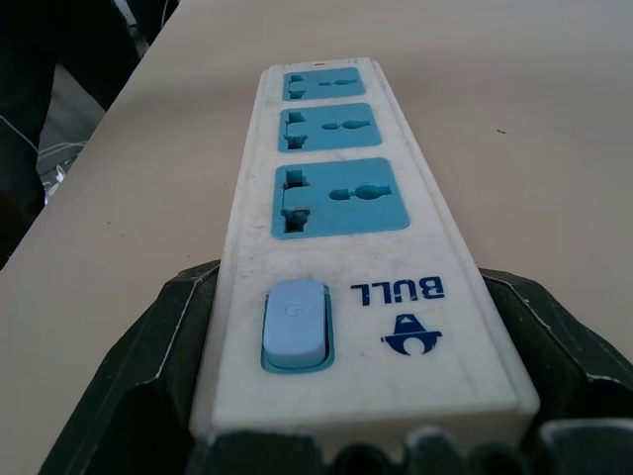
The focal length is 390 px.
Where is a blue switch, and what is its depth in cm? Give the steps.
Position in the image: (293, 323)
Endpoints: (295, 280), (295, 368)
Apparent size = 368 - 280 = 88 px
Actual size ≈ 1.6 cm
Distance = focal length · actual size / apparent size = 390 · 1.6 / 88 = 7.1 cm
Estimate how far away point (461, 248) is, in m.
0.083
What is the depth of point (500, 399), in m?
0.060
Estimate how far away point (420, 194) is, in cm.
10.0
